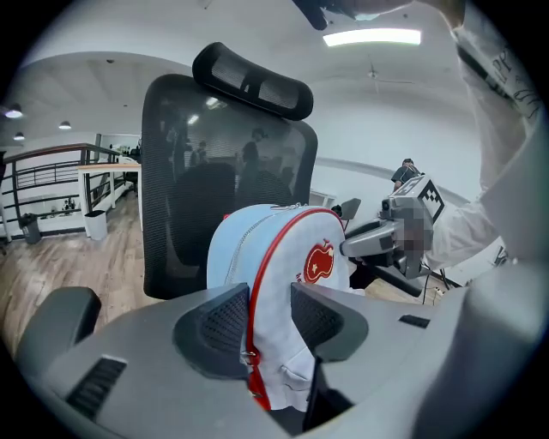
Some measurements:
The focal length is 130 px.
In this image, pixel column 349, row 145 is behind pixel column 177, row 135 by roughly 77 inches.
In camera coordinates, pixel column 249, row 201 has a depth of 12 inches.
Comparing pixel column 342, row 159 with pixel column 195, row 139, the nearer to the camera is pixel column 195, row 139.
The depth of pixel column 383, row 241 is 5 inches.
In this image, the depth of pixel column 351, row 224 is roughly 96 inches.
